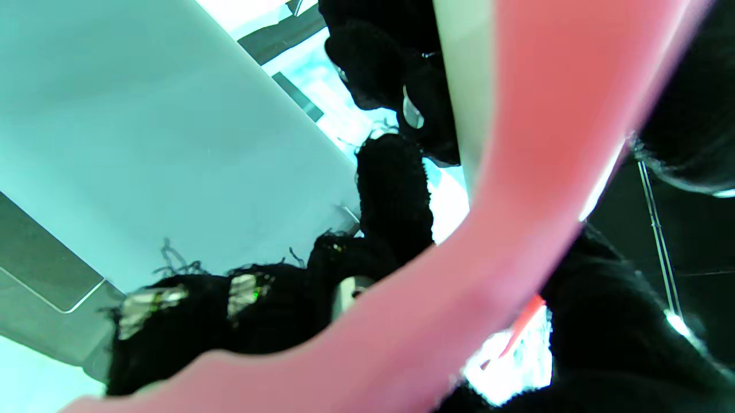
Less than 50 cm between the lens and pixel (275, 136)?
Yes
